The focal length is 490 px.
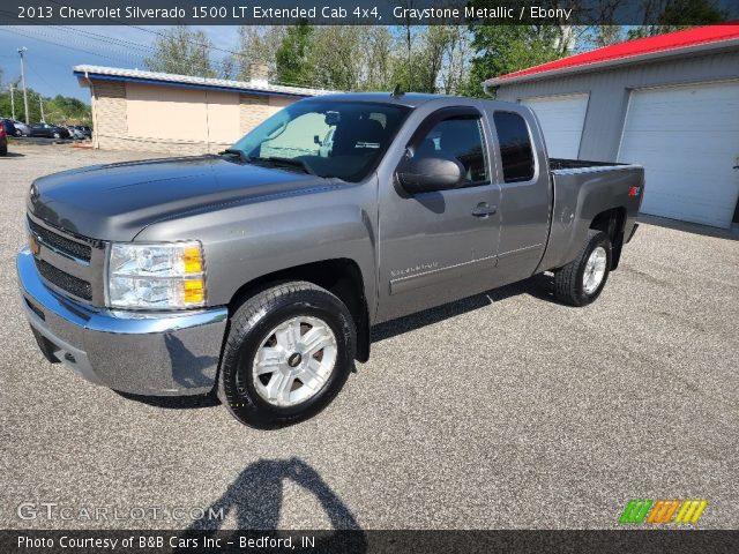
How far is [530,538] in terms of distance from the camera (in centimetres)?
215

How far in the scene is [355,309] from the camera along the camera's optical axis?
306cm

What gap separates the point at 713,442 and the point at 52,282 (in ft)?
12.5

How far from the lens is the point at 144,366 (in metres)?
2.29

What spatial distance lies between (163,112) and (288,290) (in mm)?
26632

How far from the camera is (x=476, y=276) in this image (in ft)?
12.2

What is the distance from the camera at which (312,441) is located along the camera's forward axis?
268 cm

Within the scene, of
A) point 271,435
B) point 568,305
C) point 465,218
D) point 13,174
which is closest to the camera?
point 271,435

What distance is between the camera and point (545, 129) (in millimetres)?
15281

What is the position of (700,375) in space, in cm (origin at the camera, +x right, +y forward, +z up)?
(250, 373, -75)

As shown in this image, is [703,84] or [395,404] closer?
[395,404]

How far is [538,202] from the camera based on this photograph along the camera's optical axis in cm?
402

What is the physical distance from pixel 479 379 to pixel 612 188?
2.72m

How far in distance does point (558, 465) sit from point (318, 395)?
1.36 metres

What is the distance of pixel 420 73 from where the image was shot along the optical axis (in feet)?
135

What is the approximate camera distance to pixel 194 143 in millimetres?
26844

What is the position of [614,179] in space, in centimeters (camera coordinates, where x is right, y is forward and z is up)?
(244, 491, 97)

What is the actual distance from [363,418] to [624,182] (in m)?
3.86

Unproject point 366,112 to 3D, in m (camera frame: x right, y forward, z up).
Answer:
(-0.02, 3.43, 1.15)

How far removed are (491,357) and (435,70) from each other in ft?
135

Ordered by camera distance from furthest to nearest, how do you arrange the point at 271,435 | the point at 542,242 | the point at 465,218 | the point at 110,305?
the point at 542,242, the point at 465,218, the point at 271,435, the point at 110,305

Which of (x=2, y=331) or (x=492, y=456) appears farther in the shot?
(x=2, y=331)

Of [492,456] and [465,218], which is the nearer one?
[492,456]
